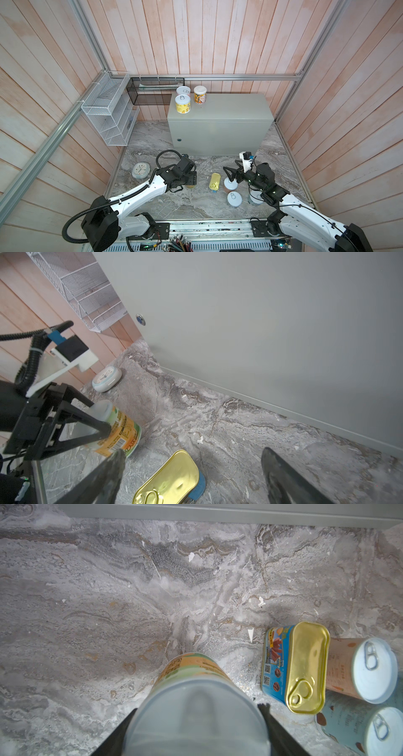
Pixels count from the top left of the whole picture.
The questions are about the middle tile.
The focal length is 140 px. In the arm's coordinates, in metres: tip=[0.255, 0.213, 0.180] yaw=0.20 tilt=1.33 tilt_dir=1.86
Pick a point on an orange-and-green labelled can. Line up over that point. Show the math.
Orange-and-green labelled can: at (122, 428)
Spot straight below the gripper: (229, 501)
Offset right in the picture ≈ -0.156 m
Offset up in the picture ≈ 0.090 m
Picture right, in the arm's axes = (cos(yaw), sin(yaw)) = (cos(0.20), sin(0.20)) = (0.980, 0.199)
Picture up, in the arm's axes = (-sin(yaw), cos(yaw)) = (-0.199, 0.980)
Move = offset right × picture right + offset up × picture up = -0.156 × (0.980, 0.199) + 0.090 × (-0.199, 0.980) = (-0.171, 0.057) m
Goal = tip + move = (0.255, 0.213) + (-0.171, 0.057) = (0.084, 0.270) m
Distance to move = √((-0.171)² + 0.057²) = 0.180 m
Lined up already (within 0.02 m)? 0.180 ≥ 0.02, so no
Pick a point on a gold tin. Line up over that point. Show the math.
Gold tin: at (170, 476)
Spot straight below the gripper: (229, 501)
Offset right in the picture ≈ -0.073 m
Offset up in the picture ≈ 0.023 m
Picture right, in the arm's axes = (cos(yaw), sin(yaw)) = (cos(0.20), sin(0.20)) = (0.980, 0.199)
Picture up, in the arm's axes = (-sin(yaw), cos(yaw)) = (-0.199, 0.980)
Move = offset right × picture right + offset up × picture up = -0.073 × (0.980, 0.199) + 0.023 × (-0.199, 0.980) = (-0.076, 0.008) m
Goal = tip + move = (0.255, 0.213) + (-0.076, 0.008) = (0.179, 0.221) m
Distance to move = √((-0.076)² + 0.008²) = 0.076 m
Lined up already (within 0.02 m)? 0.076 ≥ 0.02, so no
